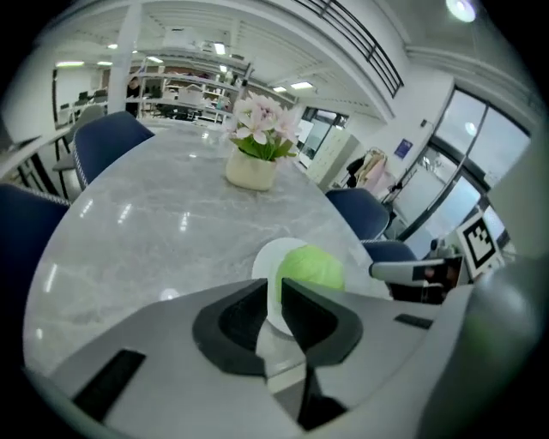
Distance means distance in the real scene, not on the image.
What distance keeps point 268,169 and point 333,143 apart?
404.9cm

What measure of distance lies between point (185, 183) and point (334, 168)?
3999 millimetres

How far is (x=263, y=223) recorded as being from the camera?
0.779ft

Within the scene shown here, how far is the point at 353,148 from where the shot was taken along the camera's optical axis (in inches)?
120.87

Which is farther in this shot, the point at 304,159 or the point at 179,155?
the point at 304,159

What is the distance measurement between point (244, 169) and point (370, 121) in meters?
4.465

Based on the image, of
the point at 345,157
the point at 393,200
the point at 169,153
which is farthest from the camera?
the point at 345,157

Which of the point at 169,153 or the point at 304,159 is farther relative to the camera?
the point at 304,159

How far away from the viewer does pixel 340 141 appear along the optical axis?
3.060m

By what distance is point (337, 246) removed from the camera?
0.286 metres

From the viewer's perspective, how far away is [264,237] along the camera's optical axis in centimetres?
21.5

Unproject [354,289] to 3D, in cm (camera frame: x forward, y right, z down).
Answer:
(21.1, 15.7, 13.7)

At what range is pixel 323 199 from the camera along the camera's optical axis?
1.513ft

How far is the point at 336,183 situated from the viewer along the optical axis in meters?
3.572

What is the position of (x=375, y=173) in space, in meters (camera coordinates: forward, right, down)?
(2.301, 2.192, -0.989)

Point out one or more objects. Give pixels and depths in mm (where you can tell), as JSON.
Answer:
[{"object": "green round cabbage", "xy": [310, 267]}, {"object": "white plate", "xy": [264, 256], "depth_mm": 186}]

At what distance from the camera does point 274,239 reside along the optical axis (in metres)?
0.220

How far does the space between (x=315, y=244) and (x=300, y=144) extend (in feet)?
18.799
